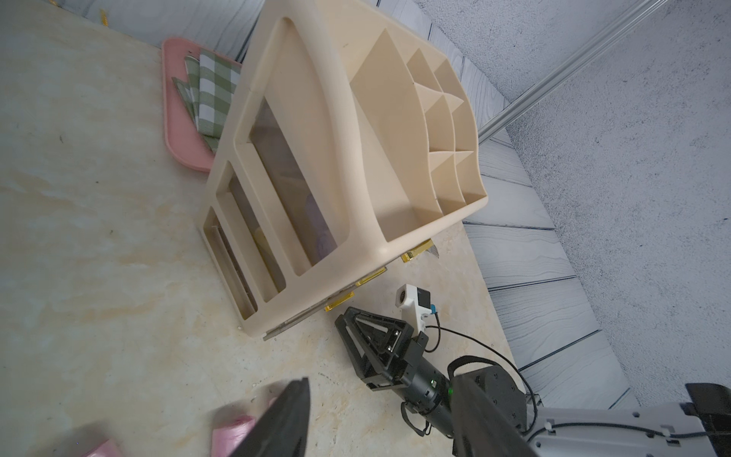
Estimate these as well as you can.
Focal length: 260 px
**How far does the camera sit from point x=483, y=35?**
532 millimeters.

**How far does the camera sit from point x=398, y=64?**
206 millimeters.

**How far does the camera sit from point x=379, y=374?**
303 millimeters.

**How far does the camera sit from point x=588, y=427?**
270 millimeters.

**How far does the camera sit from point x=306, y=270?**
197 millimeters.

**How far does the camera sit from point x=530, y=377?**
725 millimeters.

